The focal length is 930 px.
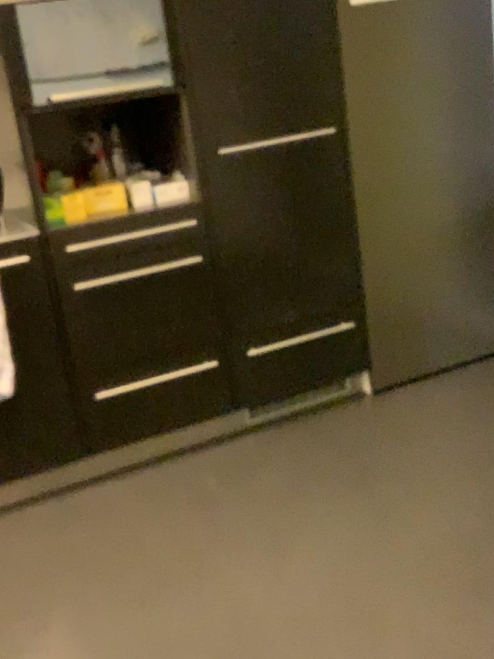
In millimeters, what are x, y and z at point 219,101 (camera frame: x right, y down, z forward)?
(-92, -758, 3087)

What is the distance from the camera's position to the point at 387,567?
2522mm

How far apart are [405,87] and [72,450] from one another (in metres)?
1.75

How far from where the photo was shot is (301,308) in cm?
341

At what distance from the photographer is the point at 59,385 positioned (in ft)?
10.1

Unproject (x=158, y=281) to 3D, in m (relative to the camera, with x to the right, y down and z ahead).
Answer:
(-0.30, -0.16, 3.13)

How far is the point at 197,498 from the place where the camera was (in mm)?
3062

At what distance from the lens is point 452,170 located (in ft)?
11.7

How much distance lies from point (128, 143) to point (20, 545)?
145 cm

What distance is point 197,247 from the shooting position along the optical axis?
317 centimetres

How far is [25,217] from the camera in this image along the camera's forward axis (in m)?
3.31

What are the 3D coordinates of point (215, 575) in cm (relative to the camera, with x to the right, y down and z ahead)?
(-9, 69, 260)

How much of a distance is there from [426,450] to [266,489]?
0.57 m

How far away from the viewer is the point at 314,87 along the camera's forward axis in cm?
323

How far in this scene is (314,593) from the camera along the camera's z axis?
2.46 meters
